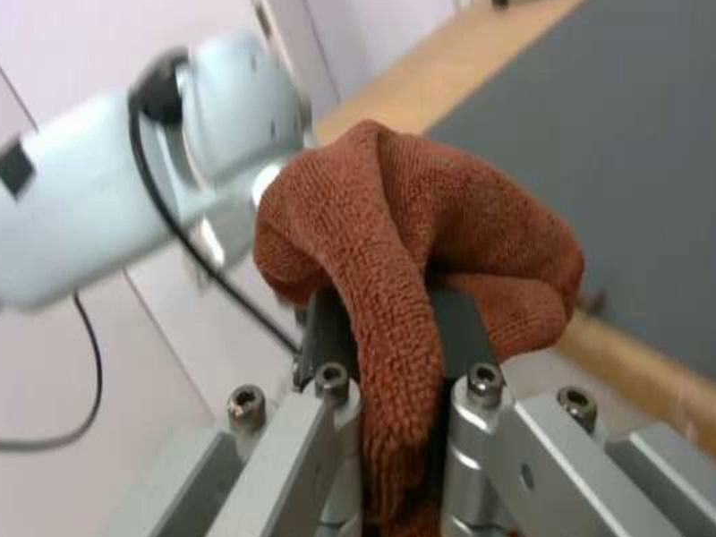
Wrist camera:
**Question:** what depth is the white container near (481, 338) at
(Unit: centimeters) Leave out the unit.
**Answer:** Not found.

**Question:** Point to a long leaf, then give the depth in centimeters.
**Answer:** Not in this picture.

